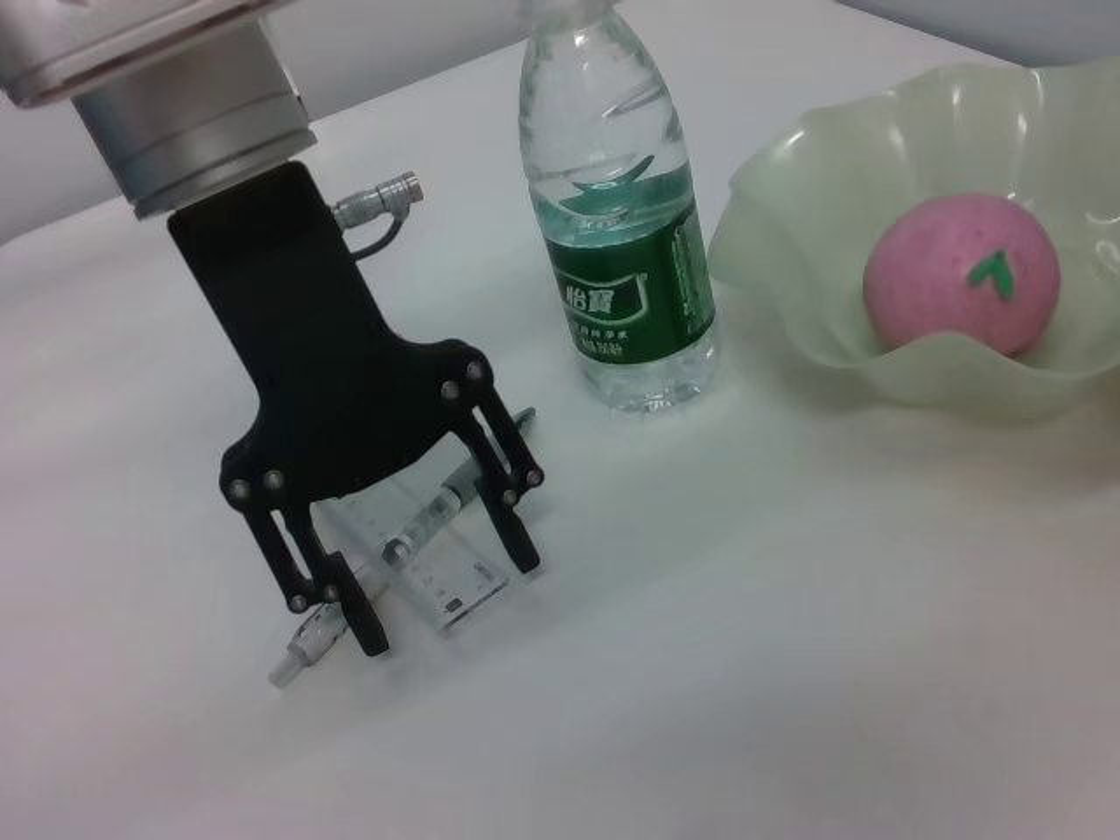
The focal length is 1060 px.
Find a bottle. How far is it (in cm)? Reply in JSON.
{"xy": [622, 261], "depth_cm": 38.4}
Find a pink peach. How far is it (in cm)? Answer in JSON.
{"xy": [963, 277], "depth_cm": 37.2}
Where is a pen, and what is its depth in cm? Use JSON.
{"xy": [405, 541], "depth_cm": 39.4}
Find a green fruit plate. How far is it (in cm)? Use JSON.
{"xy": [788, 210], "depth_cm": 45.6}
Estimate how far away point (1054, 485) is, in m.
0.353
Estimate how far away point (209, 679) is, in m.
0.375
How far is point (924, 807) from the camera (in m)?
0.279
